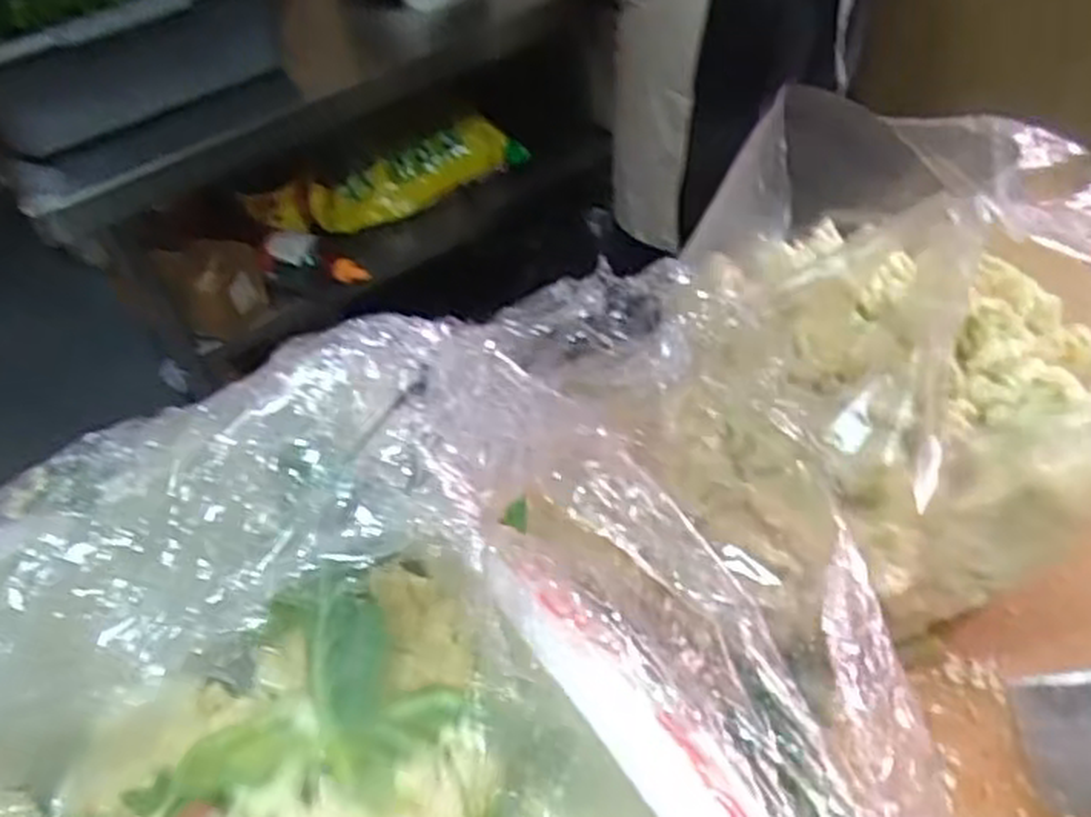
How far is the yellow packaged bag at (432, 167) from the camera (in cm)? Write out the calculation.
Endpoints: (315, 223), (511, 138)
Real size ~ 31.8 cm
Apparent size = sqrt((511 - 315)**2 + (223 - 138)**2) = 214 px
Focal length ~ 930 px
Depth = focal length * real size / apparent size = 930 * 31.8 / 214 = 138.2 cm
